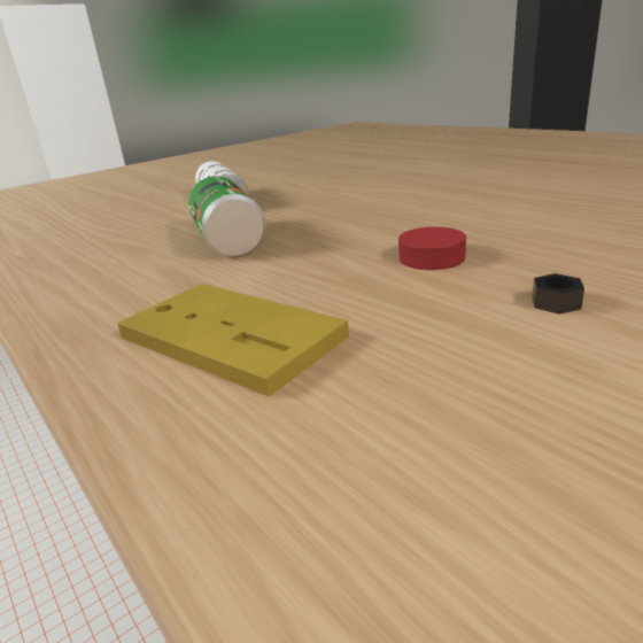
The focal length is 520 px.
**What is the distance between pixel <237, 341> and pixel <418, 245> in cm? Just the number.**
20.3

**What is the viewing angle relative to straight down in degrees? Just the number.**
63

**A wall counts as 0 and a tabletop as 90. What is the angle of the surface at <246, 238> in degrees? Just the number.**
0

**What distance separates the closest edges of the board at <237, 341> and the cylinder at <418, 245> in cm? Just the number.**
13.4

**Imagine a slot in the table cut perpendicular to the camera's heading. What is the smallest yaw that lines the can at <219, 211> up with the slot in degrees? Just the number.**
71

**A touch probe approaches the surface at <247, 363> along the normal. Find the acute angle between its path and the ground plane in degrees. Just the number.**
89

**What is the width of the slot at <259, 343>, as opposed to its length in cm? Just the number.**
1.2

